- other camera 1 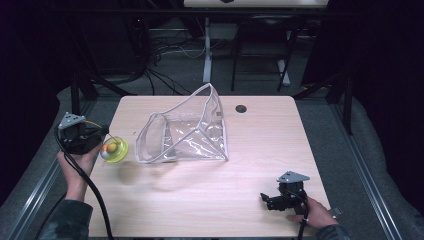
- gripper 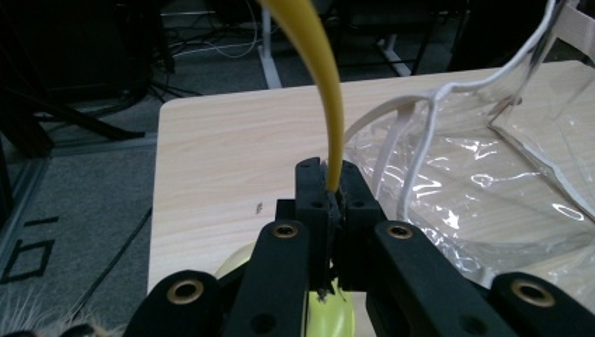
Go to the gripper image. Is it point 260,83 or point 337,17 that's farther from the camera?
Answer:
For point 260,83 versus point 337,17, the deeper object is point 260,83.
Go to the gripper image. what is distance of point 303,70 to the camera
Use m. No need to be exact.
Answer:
Relative to the camera, point 303,70 sits at a depth of 1.8 metres.
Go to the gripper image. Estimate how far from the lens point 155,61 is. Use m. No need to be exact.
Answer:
The distance from the camera to point 155,61 is 1.7 metres.
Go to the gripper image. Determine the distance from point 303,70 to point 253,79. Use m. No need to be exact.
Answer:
As the crow flies, point 303,70 to point 253,79 is 0.3 metres.
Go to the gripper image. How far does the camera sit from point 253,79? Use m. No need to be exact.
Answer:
The picture puts point 253,79 at a depth of 1.7 metres.
